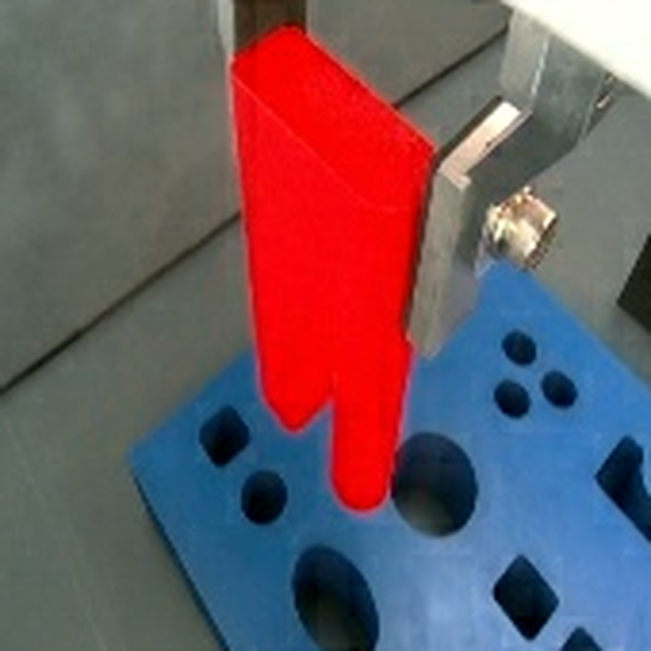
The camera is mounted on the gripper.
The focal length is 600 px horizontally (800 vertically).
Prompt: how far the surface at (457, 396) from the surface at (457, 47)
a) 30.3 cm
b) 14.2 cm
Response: a)

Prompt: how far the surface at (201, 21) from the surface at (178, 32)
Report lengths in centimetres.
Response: 1.8 cm.

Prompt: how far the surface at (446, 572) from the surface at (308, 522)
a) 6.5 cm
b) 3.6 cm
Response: a)

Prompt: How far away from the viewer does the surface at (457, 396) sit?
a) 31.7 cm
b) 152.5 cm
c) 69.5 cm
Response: a)

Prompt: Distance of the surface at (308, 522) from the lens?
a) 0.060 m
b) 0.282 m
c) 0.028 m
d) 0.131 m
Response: b)

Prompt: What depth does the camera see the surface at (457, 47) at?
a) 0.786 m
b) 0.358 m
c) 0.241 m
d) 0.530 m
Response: d)

